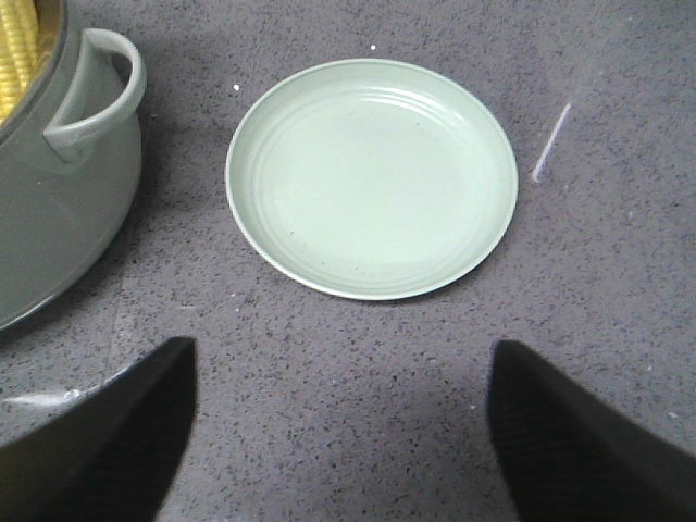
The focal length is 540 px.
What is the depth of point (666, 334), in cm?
35.4
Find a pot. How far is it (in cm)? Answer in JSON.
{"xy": [56, 206], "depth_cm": 28.9}
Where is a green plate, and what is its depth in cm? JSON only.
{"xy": [370, 178], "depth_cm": 39.3}
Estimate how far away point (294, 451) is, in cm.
31.4
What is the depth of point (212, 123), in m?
0.424
